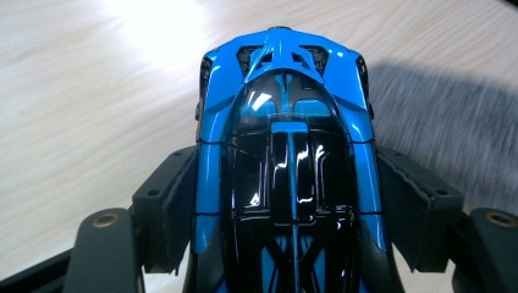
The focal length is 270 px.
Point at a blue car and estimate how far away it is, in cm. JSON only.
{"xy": [288, 235], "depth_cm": 7.4}
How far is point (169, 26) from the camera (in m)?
0.26
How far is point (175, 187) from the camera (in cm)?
7.0
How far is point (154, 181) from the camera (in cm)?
7.1
